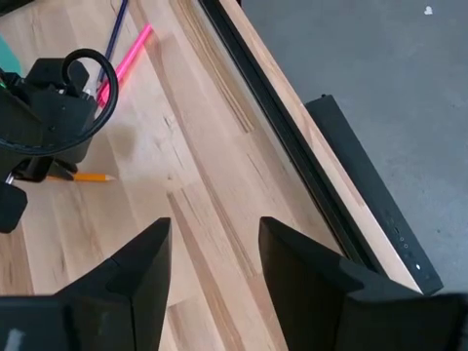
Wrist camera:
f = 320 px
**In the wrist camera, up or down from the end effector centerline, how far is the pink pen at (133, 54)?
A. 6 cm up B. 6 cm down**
A

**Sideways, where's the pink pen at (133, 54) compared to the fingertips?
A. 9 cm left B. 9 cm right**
A

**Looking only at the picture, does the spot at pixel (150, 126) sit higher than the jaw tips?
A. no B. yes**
B

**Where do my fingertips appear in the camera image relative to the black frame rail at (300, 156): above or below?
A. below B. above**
A

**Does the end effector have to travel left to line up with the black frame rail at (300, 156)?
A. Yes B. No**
B

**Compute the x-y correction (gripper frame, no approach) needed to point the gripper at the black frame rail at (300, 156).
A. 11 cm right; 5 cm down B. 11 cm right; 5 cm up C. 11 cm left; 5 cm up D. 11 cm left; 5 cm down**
A

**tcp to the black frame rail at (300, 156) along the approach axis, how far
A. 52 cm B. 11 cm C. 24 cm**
C

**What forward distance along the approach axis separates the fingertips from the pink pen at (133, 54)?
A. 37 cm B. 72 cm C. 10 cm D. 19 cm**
A

